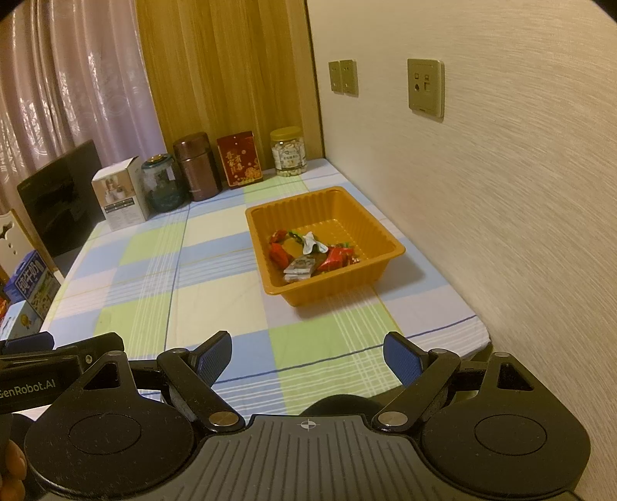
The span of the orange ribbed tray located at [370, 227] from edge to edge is 21.6 cm.
